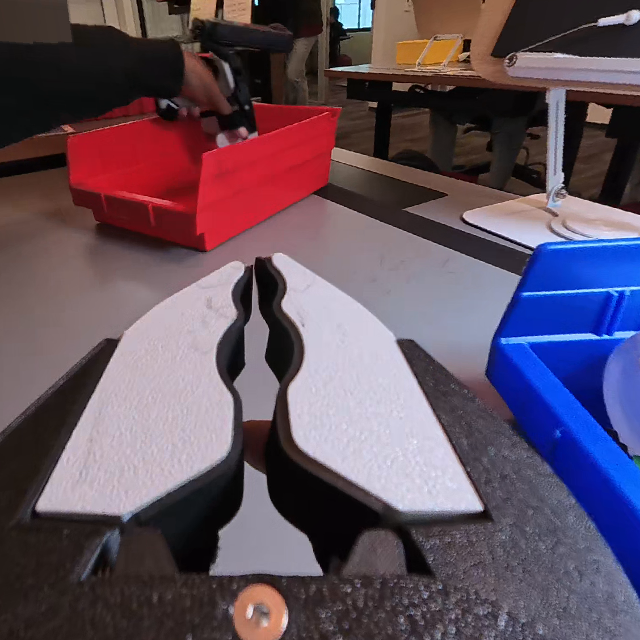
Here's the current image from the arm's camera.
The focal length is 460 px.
what's the real distance the point at (271,509) to the point at (546,293)
In mm, please. Number only.
Answer:
173
Estimate depth: the point at (271,509). In mm, please. Number only.
Answer:
223
please estimate depth for the point at (370,468)
In mm, please. Number only.
Answer:
72
The point at (546,293) vs the point at (411,400), which is nearer the lens?
Answer:
point at (411,400)
Say the depth of the point at (629,561). In mm, please. Number only.
Answer:
181
